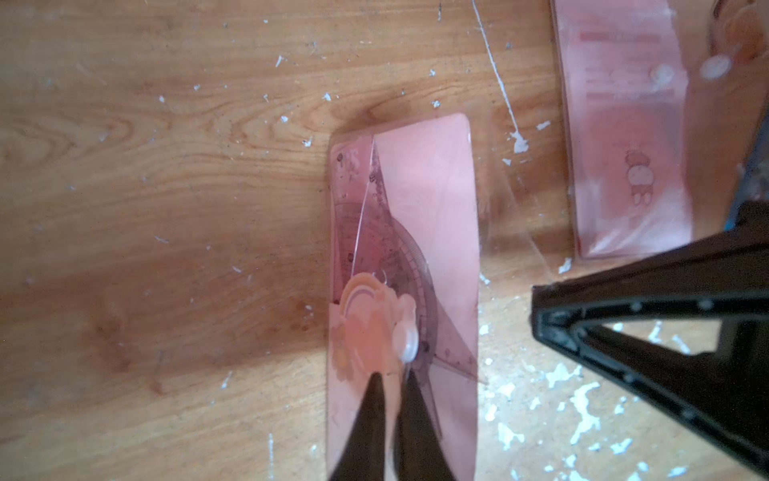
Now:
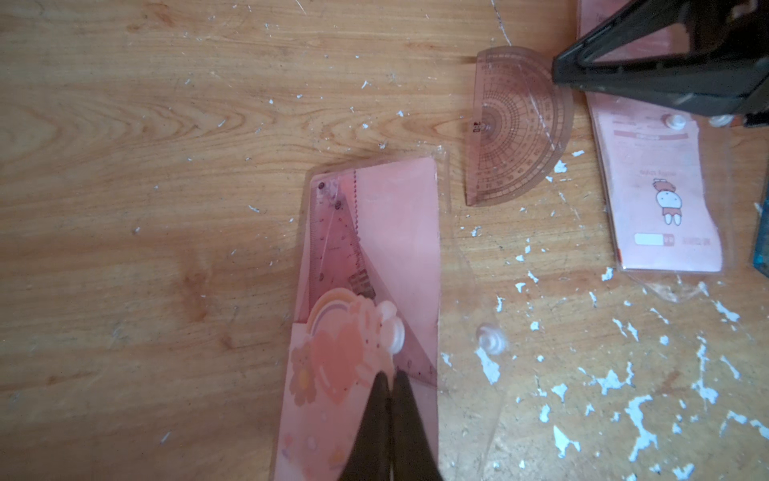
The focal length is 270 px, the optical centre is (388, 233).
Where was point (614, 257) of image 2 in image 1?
[574, 247]
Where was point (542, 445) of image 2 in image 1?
[486, 441]
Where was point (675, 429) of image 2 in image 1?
[618, 410]
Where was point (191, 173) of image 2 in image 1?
[81, 205]
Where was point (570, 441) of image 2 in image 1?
[514, 435]
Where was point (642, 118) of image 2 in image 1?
[622, 72]
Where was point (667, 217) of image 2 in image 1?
[636, 196]
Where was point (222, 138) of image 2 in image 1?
[111, 157]
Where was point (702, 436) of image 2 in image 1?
[644, 412]
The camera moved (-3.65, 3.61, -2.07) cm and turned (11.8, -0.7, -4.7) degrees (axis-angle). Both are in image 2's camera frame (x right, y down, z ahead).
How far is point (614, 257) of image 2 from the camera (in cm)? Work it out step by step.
Match in image 1: (574, 247)
Lens distortion: small
Without the rotation = (574, 247) rotated by (-11.8, 0.7, 4.7) degrees = (582, 321)
Disparity in y = 321 − 257 = 64 px
Pixels from centre = 321 − 233 = 88 px
Depth = (focal length × move down − pixels from centre × move ahead) / disparity = (270 × 3.61 − 88 × (-2.07)) / 64 = (974.7 − (-182.16)) / 64 = 1156.86 / 64 = 18.1 cm
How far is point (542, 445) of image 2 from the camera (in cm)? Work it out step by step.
Match in image 1: (486, 441)
Lens distortion: small, but non-square pixels can throw off triangulation
Estimated depth ≈ 14.7 cm
